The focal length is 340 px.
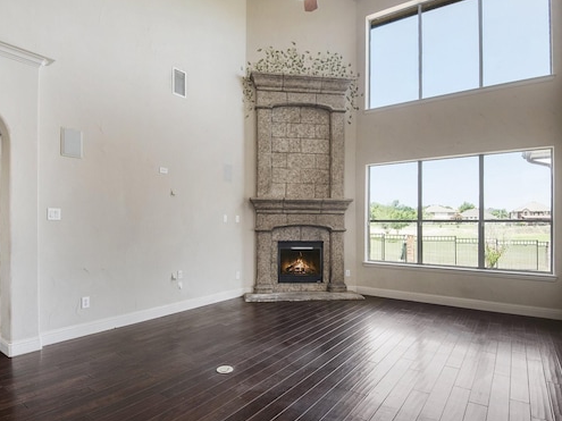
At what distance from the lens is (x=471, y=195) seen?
5271 mm

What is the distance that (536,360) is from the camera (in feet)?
10.6

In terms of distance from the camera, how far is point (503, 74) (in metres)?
5.09

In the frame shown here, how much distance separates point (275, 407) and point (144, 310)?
2.60 metres

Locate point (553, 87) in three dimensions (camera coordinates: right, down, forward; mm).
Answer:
(3625, -1634, 4697)

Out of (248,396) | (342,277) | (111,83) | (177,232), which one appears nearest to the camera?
(248,396)

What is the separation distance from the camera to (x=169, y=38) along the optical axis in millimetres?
4660

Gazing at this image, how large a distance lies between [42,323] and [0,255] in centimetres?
78

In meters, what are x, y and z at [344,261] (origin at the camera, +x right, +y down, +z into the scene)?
(1.10, 0.89, 6.01)

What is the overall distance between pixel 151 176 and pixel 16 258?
1.73 meters

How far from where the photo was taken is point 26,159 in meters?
3.26

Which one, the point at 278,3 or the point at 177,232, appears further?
the point at 278,3

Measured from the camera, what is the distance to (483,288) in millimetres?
5029

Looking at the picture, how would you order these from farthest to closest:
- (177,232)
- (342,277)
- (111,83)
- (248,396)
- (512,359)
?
(342,277) > (177,232) > (111,83) > (512,359) > (248,396)

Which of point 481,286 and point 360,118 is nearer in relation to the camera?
point 481,286

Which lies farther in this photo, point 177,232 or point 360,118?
point 360,118

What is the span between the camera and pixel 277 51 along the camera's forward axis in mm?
5921

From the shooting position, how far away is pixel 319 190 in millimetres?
5997

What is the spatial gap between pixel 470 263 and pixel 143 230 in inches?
185

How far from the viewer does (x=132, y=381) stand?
2657 mm

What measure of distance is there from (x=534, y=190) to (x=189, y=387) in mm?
5030

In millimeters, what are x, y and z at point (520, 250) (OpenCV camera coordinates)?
(3350, 557, 4909)

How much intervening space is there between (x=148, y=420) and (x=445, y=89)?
19.0 feet
